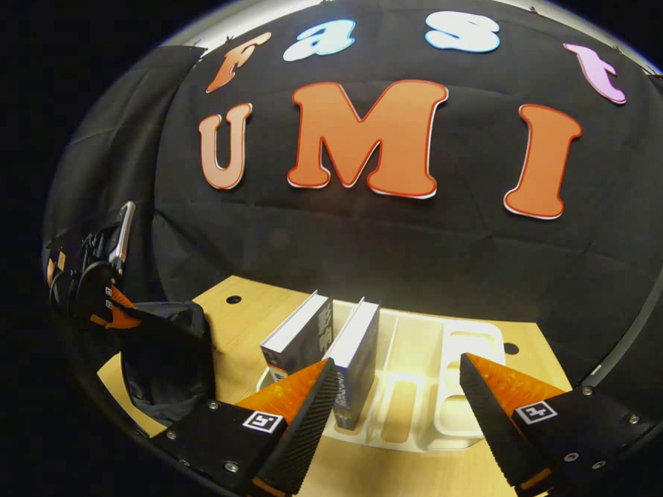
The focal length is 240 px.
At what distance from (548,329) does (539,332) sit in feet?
0.290

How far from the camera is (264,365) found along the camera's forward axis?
1.554 ft

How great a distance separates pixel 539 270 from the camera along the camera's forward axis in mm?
428

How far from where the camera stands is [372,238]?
0.582 metres

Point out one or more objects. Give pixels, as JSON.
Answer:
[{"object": "bookshelf", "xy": [424, 378]}]

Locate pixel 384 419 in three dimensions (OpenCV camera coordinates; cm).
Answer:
(7.2, 34.9, 31.8)

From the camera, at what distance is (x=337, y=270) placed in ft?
2.213

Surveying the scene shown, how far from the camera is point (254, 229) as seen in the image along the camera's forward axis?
0.736 m

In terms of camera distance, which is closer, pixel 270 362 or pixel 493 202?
pixel 270 362

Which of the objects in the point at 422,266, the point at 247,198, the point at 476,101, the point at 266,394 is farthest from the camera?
the point at 247,198

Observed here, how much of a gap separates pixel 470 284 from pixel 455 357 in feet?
1.059

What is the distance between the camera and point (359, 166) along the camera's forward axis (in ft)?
1.664

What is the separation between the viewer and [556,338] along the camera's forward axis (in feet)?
1.524

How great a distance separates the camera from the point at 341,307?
0.433 meters

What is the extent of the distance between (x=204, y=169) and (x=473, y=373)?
91.6 centimetres

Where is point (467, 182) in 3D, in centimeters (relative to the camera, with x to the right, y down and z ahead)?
(27.8, -16.5, 42.7)

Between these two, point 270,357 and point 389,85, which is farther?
point 389,85

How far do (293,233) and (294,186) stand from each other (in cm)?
15.3
